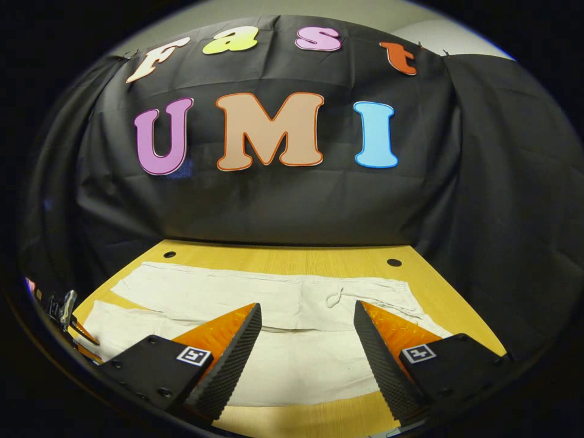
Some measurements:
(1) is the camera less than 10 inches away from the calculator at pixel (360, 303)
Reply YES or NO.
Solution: I can't answer that: there isn't a calculator in the photo.
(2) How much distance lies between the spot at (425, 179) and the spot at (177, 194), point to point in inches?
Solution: About 39.6 inches.
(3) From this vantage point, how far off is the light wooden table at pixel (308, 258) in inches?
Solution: The light wooden table at pixel (308, 258) sits about 27.1 inches away.
